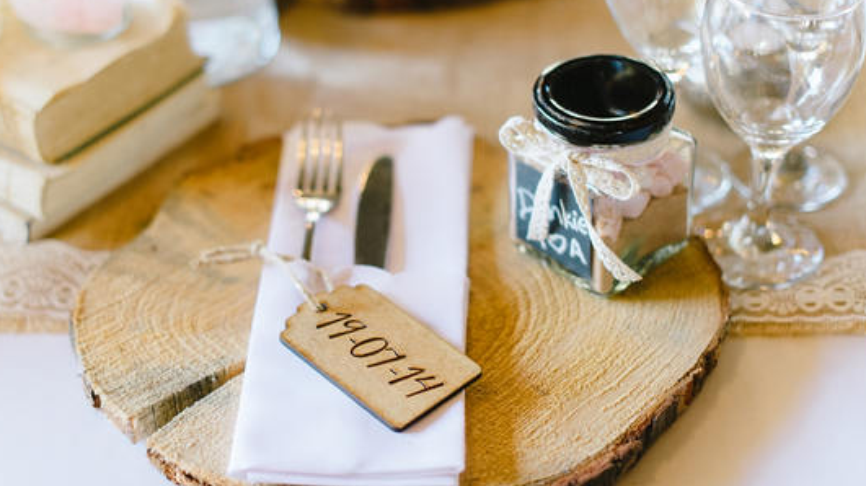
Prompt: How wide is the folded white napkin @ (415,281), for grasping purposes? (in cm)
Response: Around 9.6cm.

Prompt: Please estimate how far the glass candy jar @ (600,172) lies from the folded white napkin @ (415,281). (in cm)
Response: Around 10.7cm.

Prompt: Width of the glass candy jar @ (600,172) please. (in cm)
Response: Around 8.5cm.

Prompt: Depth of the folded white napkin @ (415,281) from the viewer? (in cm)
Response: Around 87.0cm.

